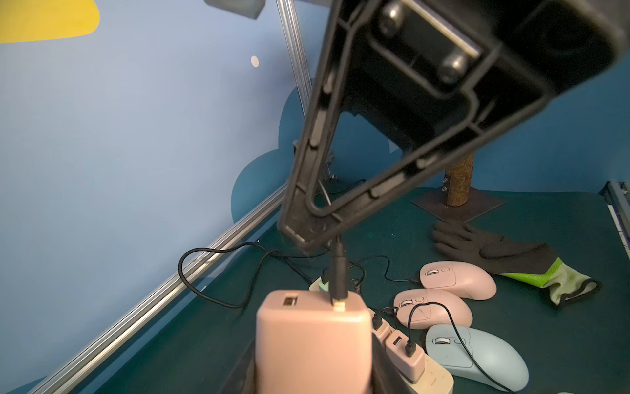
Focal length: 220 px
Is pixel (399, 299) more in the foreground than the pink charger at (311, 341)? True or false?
False.

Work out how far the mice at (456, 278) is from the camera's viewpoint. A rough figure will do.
Roughly 36 cm.

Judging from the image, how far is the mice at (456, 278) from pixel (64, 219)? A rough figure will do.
Roughly 63 cm.

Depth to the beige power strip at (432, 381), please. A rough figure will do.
Roughly 27 cm.

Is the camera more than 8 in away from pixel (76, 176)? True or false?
True.

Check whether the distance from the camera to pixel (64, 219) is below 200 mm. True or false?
False.

